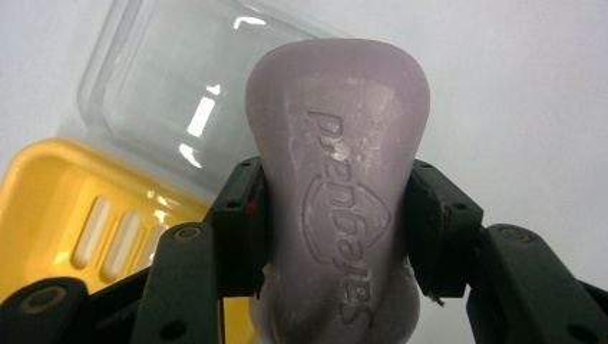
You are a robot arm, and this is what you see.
**Question:** Less than 1 inch between the lens and the lilac soap bar at column 337, row 194? (Y/N)
**Answer:** N.

**Question:** Does the spot at pixel column 286, row 298 or the yellow soap dish at column 65, row 208 sit farther from the camera?
**Answer:** yellow soap dish at column 65, row 208

**Question:** Checking: how far is the spot at pixel column 459, row 83 from my camera right now, in inches? A rough figure will do.
**Answer:** 6

